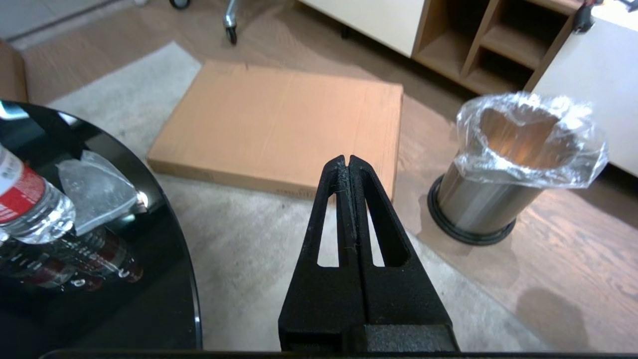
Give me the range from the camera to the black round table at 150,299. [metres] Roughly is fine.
About 0.34 metres
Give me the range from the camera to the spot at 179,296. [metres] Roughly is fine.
About 0.34 metres
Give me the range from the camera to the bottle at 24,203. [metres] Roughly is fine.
About 0.34 metres
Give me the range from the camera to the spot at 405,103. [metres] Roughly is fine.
About 1.16 metres
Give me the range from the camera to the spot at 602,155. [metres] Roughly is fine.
About 0.55 metres
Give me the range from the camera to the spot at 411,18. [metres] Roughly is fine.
About 1.03 metres
